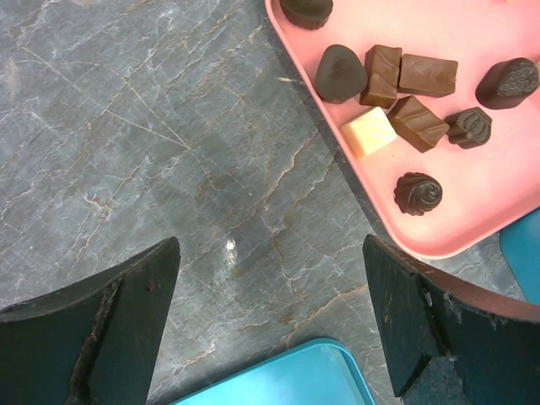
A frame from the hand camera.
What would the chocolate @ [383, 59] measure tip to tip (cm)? ~3.5 centimeters.
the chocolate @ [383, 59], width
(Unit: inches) ~0.7 inches.
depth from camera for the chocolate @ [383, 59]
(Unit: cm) ~20.4 centimeters.
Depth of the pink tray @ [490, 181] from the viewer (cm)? ~22.3 centimeters.
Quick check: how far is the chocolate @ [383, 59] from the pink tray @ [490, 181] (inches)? ~4.3 inches.
